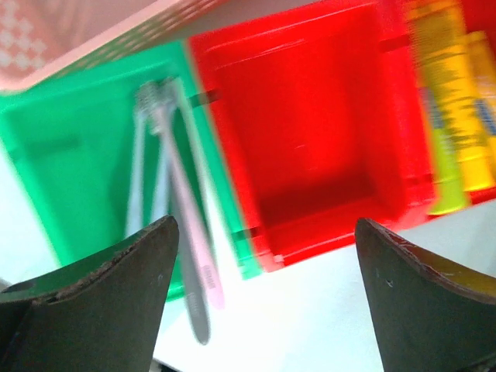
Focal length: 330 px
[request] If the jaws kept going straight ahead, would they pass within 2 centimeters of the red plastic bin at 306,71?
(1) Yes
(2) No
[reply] 2
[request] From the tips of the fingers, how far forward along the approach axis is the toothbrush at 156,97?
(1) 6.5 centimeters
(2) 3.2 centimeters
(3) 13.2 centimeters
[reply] 3
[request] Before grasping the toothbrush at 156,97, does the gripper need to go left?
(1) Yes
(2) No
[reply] 1
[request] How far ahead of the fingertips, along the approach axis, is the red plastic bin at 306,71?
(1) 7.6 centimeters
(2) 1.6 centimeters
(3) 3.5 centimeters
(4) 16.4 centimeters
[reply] 4
